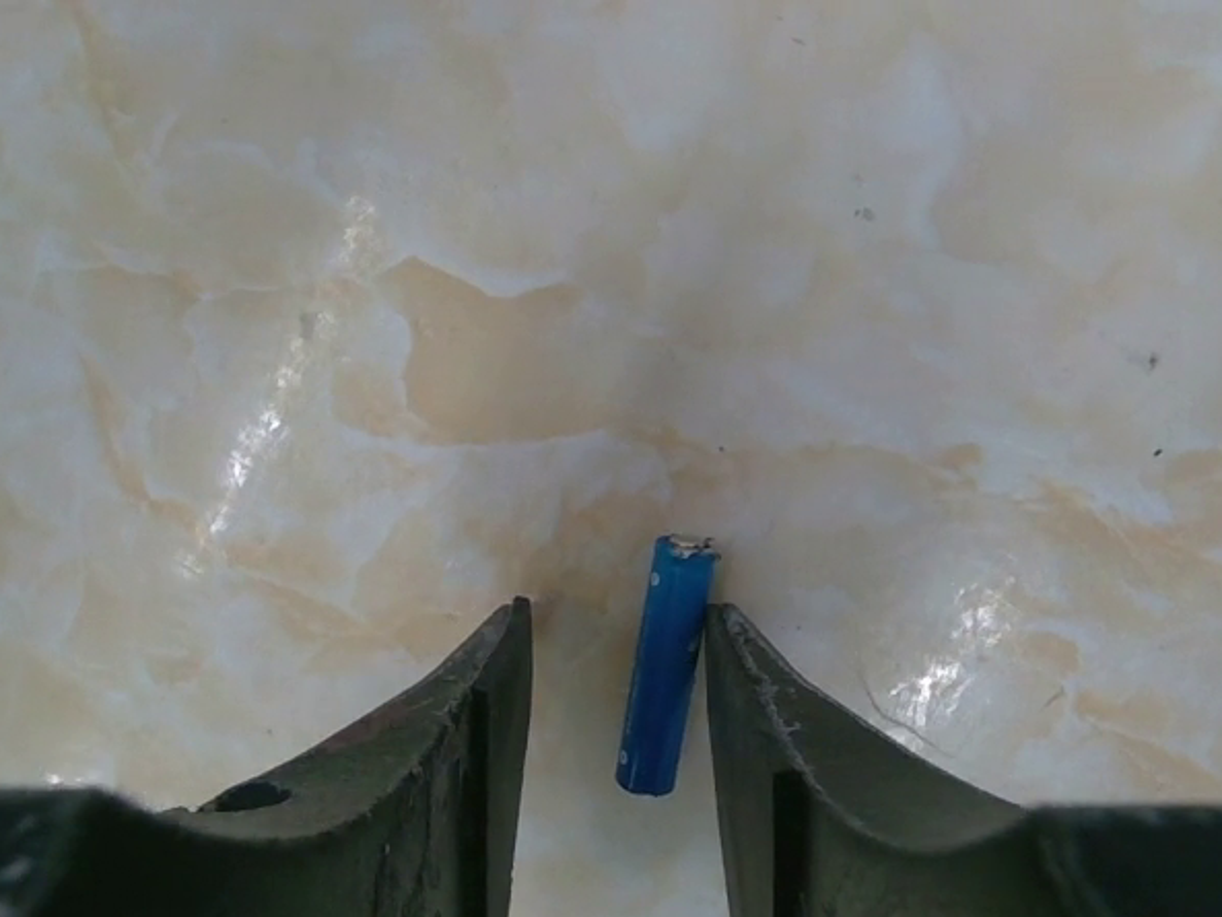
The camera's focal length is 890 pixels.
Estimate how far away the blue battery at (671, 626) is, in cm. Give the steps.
Real size: about 4.5 cm
Edge pixels: (642, 794), (688, 536)
Size in pixels = sqrt((688 - 642)^2 + (794 - 536)^2) = 262 px
Depth = focal length * real size / size in pixels = 890 * 4.5 / 262 = 15.3 cm
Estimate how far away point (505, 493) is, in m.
0.151
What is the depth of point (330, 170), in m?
0.145
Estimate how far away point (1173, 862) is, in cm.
3.3
